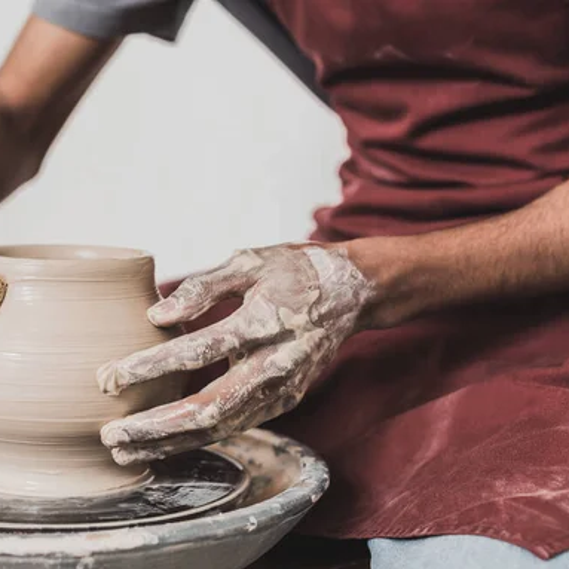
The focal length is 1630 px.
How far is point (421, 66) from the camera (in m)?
1.144
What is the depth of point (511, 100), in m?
1.119
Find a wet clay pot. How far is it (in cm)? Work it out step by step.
Location: (54, 370)
Opposite edges: (18, 495), (89, 248)
Size in the image = √((89 - 18)² + (495 - 248)²) = 257 px
Actual size ≈ 15.2 cm
Depth = focal length · actual size / size in the image = 1630 · 15.2 / 257 = 96.4 cm
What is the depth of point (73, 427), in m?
0.958
